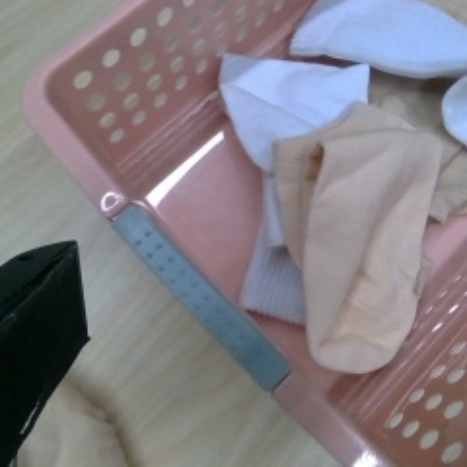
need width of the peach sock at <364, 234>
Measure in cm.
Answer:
About 6.8 cm.
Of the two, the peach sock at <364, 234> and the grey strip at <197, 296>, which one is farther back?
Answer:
The peach sock.
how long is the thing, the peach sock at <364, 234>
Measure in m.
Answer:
About 0.129 m.
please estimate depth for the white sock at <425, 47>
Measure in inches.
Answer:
About 9.3 in.
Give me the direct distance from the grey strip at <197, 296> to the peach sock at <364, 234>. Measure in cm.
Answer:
About 8.4 cm.
